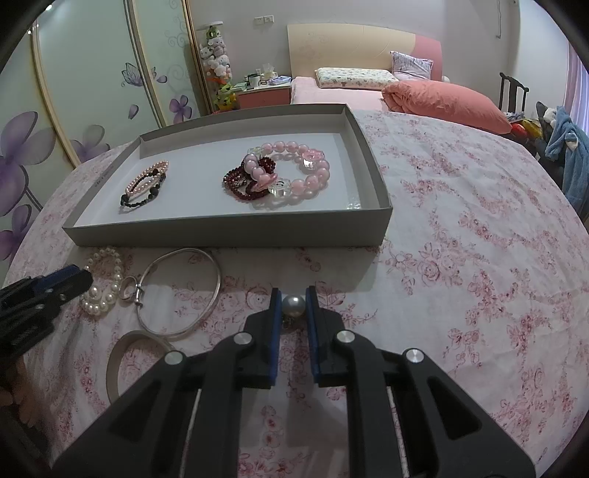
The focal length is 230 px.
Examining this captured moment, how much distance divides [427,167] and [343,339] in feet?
0.71

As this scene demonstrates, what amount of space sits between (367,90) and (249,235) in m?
1.75

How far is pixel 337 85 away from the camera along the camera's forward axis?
1.39m

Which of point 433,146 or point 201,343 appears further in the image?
point 433,146

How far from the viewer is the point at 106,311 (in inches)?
5.09

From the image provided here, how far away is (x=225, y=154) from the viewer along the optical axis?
248 mm

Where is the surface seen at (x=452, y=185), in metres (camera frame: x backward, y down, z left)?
(-0.188, -0.057, -0.166)

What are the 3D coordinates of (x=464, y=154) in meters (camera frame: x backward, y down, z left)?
(-0.229, -0.118, -0.236)

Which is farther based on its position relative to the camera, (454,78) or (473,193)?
(454,78)

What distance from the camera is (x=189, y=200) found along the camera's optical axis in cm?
20.1

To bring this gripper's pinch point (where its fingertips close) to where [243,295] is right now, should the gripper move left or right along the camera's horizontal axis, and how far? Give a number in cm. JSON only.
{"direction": "left", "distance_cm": 3.2}

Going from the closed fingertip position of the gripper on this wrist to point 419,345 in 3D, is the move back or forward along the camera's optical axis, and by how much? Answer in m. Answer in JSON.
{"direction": "back", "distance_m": 0.026}

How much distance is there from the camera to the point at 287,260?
0.15 m

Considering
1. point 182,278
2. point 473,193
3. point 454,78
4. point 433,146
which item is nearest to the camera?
point 182,278

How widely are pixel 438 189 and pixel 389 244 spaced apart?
3.80 inches

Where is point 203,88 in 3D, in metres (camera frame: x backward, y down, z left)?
(-1.758, -1.511, 0.903)

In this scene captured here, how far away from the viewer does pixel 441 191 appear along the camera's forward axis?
18.2 cm

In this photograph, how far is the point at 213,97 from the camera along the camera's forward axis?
5.761 feet

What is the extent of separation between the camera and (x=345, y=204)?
176mm

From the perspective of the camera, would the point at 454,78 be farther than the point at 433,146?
Yes

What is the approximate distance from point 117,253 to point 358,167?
24.3cm

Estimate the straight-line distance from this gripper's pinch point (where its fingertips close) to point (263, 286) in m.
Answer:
0.02

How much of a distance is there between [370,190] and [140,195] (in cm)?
24.9

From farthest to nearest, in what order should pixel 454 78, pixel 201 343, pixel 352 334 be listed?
1. pixel 454 78
2. pixel 201 343
3. pixel 352 334

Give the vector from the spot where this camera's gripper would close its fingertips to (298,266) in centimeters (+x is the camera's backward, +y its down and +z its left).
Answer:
(-1.7, -2.0, -0.2)

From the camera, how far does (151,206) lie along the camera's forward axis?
0.669ft

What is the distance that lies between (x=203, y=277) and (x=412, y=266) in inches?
5.59
